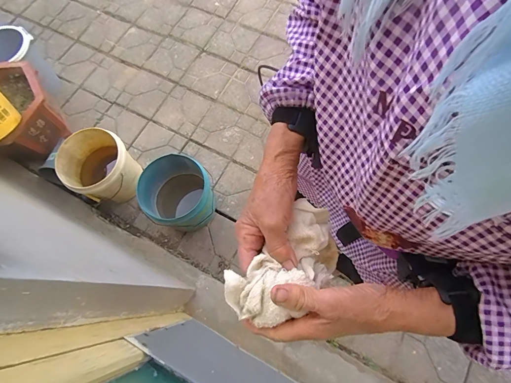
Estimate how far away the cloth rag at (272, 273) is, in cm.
35.5
